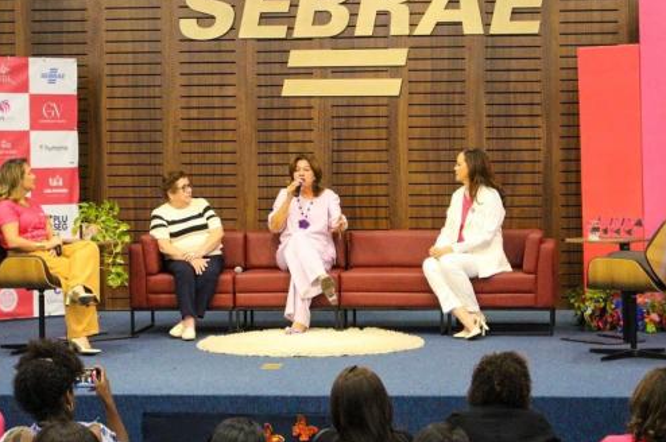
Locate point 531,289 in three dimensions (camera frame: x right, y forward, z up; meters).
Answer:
(1.31, 8.09, -0.45)

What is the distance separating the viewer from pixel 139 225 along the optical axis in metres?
9.79

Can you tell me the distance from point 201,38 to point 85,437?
710cm

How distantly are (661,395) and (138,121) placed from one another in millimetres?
6846

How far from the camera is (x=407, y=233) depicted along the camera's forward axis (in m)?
8.84

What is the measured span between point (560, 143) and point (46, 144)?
3873 millimetres

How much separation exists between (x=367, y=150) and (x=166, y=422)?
160 inches

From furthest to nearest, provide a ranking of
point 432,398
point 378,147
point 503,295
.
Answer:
point 378,147, point 503,295, point 432,398

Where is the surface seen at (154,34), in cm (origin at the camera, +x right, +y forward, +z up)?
(-140, 969, 147)

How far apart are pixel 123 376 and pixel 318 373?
104 cm

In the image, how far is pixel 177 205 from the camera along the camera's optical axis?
8541 mm

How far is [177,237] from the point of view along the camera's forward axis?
8.45 m

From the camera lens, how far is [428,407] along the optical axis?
5.79 m

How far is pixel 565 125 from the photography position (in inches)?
368

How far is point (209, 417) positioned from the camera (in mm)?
5900

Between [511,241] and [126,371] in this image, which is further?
[511,241]

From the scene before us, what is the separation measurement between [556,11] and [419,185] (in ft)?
5.51

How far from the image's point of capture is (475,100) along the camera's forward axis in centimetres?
942

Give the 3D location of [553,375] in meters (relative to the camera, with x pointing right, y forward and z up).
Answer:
(1.16, 6.44, -0.81)

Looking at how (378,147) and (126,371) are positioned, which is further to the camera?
(378,147)

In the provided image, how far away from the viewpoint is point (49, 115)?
922 centimetres

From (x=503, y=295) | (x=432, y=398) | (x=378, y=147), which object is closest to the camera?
(x=432, y=398)
